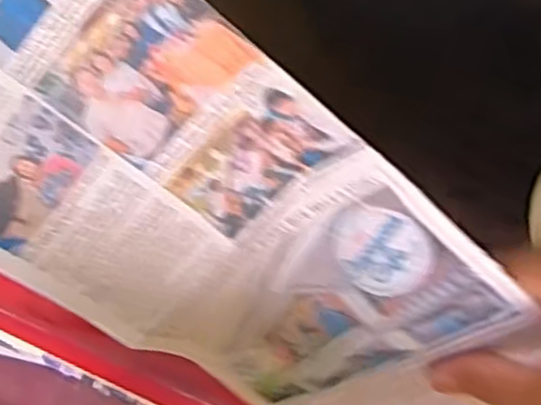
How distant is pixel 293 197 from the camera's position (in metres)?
0.344

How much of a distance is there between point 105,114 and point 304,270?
122 mm

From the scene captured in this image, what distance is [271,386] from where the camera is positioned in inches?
16.19

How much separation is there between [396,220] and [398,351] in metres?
0.078

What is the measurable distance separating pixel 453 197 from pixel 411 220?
0.343m

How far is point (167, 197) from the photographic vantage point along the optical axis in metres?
0.337

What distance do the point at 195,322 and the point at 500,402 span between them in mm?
137

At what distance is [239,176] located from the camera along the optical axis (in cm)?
33.7

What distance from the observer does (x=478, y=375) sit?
36.3 centimetres

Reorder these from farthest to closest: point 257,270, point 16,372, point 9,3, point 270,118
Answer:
point 16,372 → point 257,270 → point 270,118 → point 9,3

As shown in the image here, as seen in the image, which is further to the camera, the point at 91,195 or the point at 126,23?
the point at 91,195

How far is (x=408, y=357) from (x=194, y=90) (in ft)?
0.554

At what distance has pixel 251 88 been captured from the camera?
0.308m

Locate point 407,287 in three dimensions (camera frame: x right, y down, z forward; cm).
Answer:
(5.7, 3.6, 34.9)

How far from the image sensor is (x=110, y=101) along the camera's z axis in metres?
0.313

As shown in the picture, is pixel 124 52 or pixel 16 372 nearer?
pixel 124 52

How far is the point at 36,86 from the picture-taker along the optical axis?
304 millimetres

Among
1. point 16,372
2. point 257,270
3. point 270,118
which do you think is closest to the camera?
point 270,118

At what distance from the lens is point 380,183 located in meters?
0.324

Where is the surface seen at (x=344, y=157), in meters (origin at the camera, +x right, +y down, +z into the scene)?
(0.028, -0.019, 0.319)

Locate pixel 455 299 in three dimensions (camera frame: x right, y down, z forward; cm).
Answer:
(7.7, 4.1, 35.2)

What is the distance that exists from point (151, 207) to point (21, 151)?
6.6 centimetres

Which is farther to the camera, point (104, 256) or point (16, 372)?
point (16, 372)
